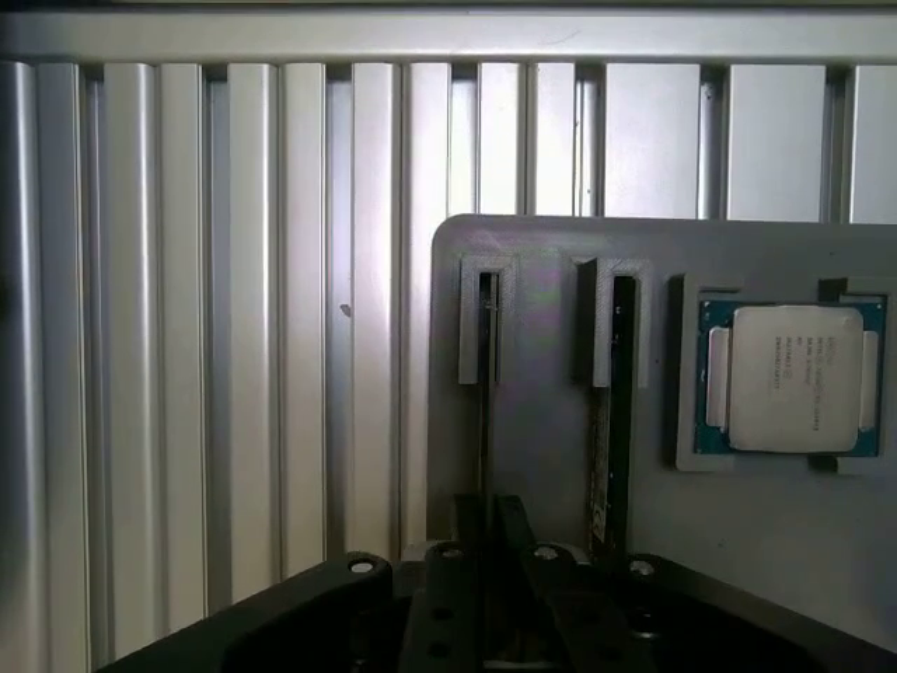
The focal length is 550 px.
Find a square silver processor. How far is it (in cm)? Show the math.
Position in the image: (795, 379)
Edges: (792, 451), (799, 306)
Size in the image = √((799 - 792)² + (451 - 306)²) = 145 px
Real size ≈ 4.2 cm
Distance = focal length · real size / size in the image = 550 · 4.2 / 145 = 15.9 cm
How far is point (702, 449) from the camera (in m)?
0.161
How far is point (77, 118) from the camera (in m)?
0.178
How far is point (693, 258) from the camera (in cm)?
16.9
